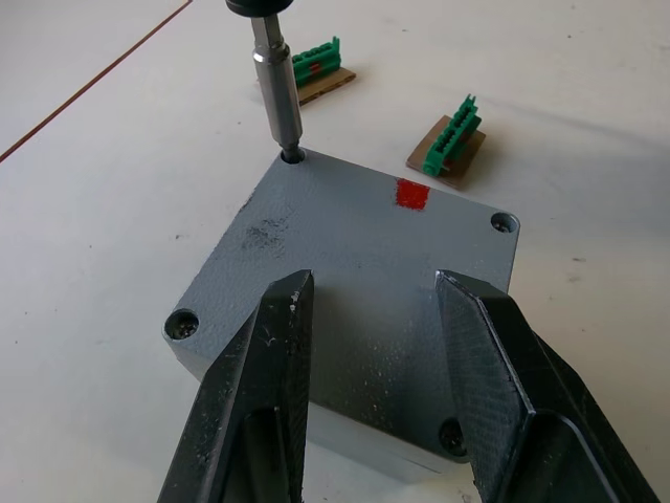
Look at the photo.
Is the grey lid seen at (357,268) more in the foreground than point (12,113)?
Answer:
yes
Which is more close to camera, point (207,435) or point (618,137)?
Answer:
point (207,435)
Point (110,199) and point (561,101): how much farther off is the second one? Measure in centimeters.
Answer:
5.6
